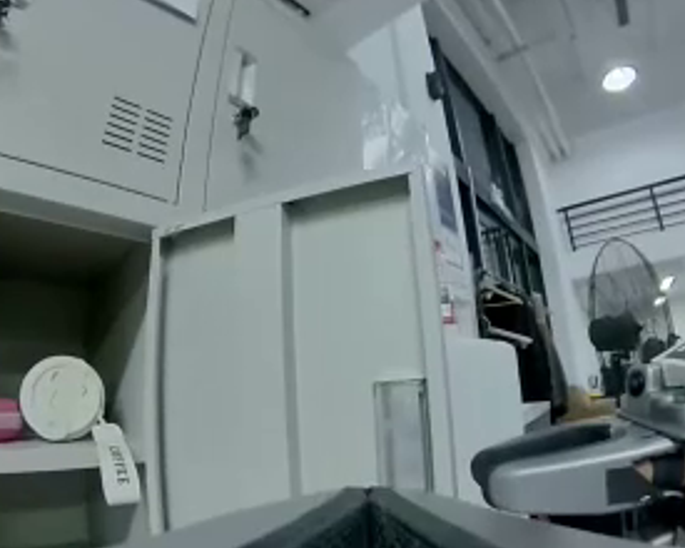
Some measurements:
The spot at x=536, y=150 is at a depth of 5.32 m.
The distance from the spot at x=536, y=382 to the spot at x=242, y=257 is 1.90 m.
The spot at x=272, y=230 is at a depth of 0.31 m.
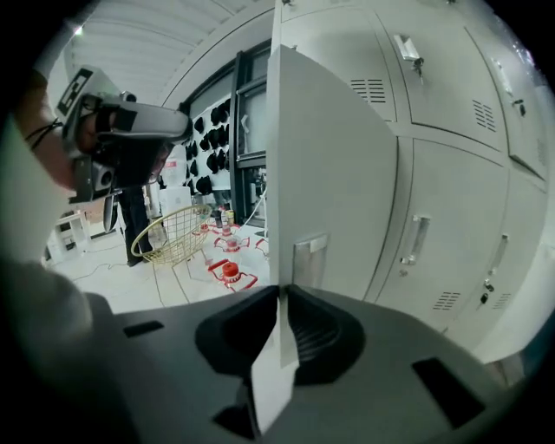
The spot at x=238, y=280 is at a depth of 0.48 m.
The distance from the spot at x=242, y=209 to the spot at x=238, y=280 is 1.14 m.
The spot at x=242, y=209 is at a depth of 1.51 m.
